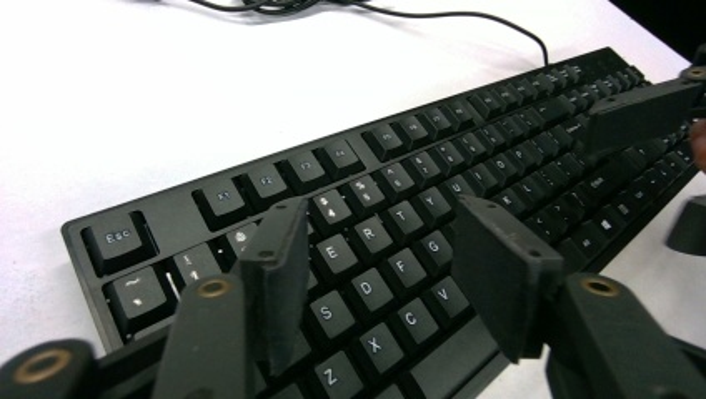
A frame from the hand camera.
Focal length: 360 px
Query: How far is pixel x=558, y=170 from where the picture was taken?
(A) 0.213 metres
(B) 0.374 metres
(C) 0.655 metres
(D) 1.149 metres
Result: (A) 0.213 metres
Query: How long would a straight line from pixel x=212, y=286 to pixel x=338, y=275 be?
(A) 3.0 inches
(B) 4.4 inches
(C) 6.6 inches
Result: (A) 3.0 inches
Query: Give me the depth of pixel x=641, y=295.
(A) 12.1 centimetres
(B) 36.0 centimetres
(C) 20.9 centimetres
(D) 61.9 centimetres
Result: (C) 20.9 centimetres
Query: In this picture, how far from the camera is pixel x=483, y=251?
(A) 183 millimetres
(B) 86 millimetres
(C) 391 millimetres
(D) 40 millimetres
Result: (B) 86 millimetres
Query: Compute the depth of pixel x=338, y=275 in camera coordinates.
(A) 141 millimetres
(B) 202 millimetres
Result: (A) 141 millimetres
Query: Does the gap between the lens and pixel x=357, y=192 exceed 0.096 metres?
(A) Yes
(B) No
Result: (A) Yes
